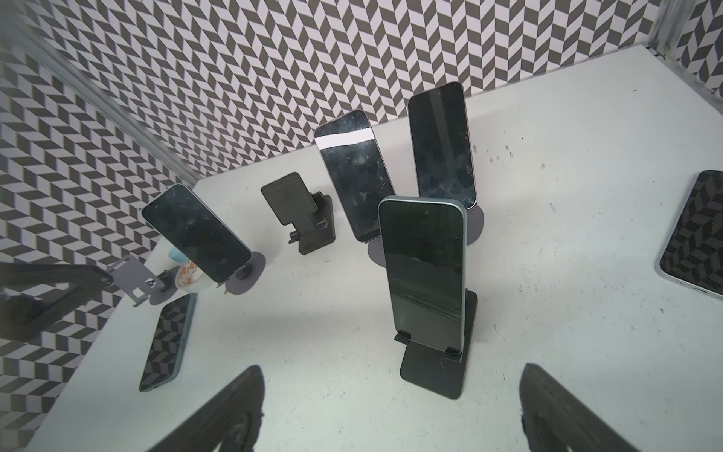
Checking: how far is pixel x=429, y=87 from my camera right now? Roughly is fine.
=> 542 mm
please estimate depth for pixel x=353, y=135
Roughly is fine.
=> 303 mm
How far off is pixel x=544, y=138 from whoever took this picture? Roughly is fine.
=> 402 mm
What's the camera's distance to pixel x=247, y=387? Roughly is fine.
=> 81 mm
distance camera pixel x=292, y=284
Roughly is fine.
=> 421 mm
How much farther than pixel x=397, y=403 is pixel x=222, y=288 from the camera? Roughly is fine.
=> 204 mm
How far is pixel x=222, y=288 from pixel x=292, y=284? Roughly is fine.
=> 170 mm
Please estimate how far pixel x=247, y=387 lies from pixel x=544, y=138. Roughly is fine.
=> 479 mm
